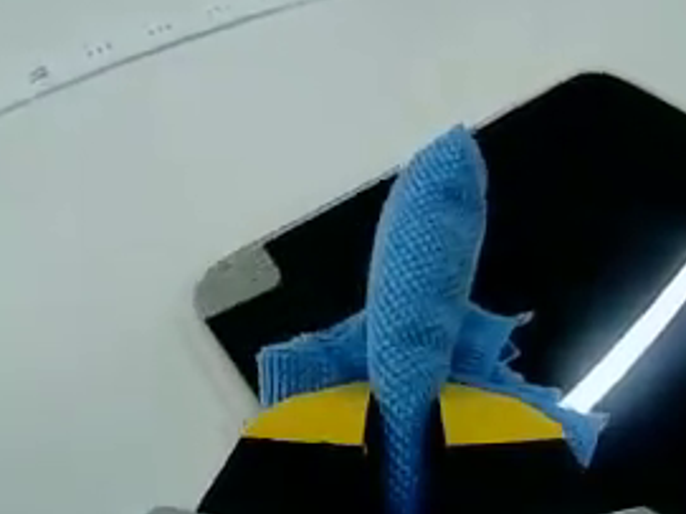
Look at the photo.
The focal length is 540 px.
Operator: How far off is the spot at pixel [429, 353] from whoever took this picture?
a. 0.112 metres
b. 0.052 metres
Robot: a
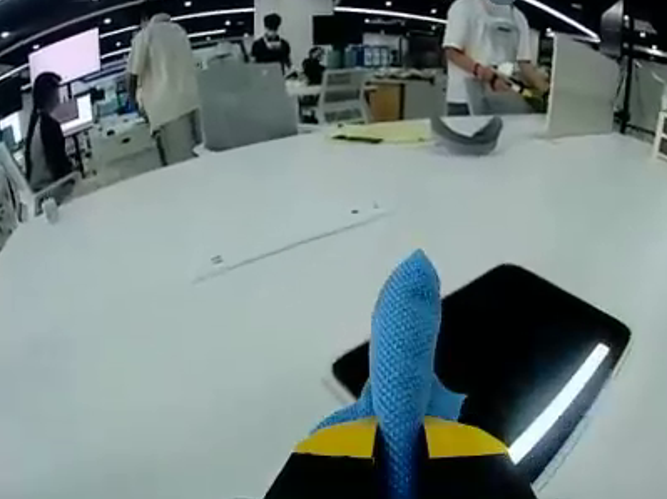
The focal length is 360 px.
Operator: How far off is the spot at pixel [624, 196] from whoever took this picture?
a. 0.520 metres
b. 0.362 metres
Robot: a
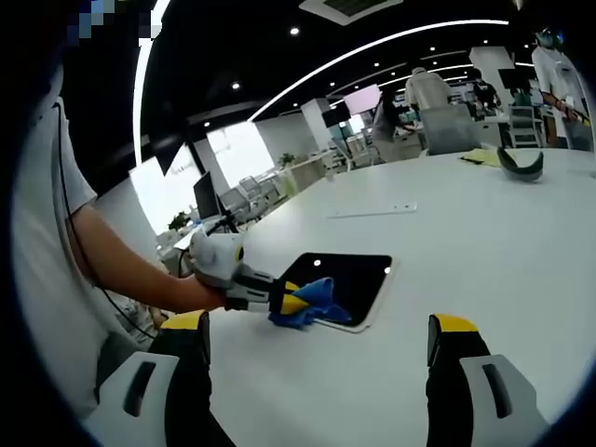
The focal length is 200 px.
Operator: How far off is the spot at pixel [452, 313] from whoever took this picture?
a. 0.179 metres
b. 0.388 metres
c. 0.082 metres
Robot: a
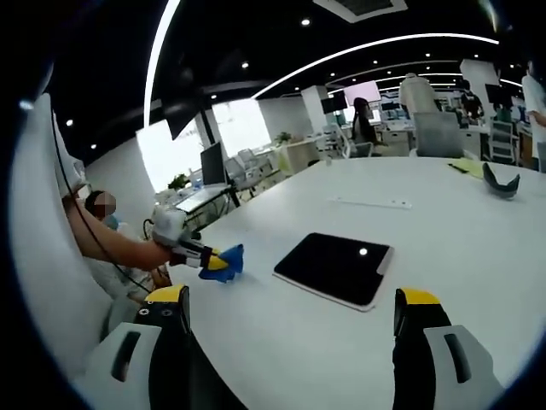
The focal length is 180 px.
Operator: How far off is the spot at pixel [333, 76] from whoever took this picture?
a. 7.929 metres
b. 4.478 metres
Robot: b
